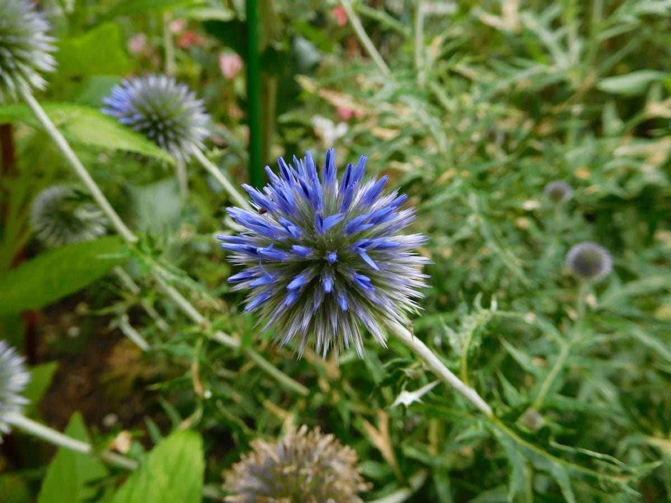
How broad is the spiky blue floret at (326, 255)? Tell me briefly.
roughly 4.8 centimetres
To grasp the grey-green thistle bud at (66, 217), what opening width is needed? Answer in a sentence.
I'd estimate 3.2 centimetres.
